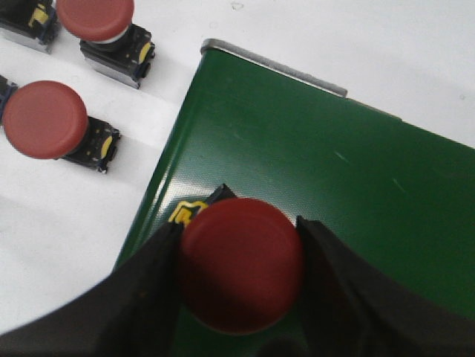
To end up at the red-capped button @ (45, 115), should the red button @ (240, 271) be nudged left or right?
left
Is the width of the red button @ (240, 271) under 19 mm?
no
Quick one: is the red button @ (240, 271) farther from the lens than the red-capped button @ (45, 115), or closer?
closer
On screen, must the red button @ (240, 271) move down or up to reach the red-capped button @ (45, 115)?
up
